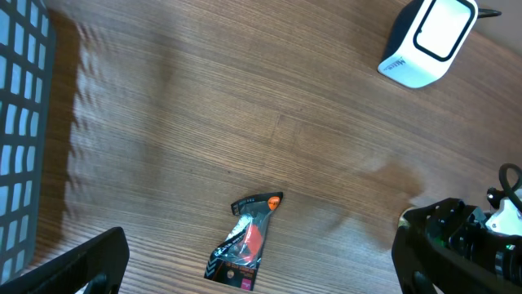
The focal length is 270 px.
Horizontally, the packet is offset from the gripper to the left.
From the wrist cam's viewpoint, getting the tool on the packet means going down.
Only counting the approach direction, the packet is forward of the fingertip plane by 18.0 cm.
